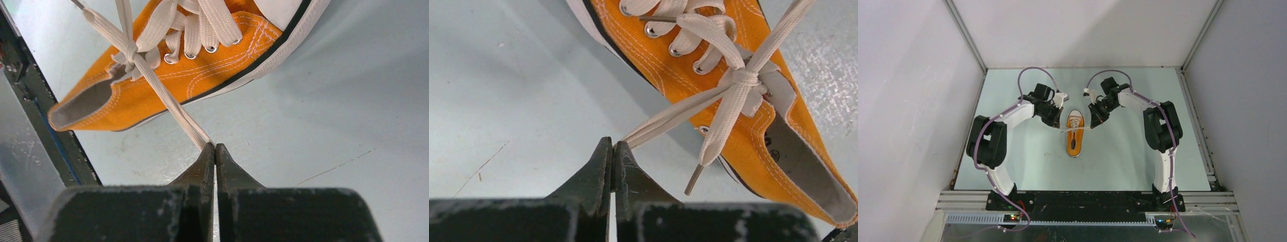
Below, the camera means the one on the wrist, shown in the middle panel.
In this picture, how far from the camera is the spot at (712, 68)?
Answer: 16 centimeters
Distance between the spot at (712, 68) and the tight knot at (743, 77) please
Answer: 2 centimeters
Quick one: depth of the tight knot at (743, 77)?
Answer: 14 centimeters
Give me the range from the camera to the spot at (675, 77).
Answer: 16 centimeters
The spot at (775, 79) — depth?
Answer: 16 centimeters
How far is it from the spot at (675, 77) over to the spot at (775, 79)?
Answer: 5 centimeters
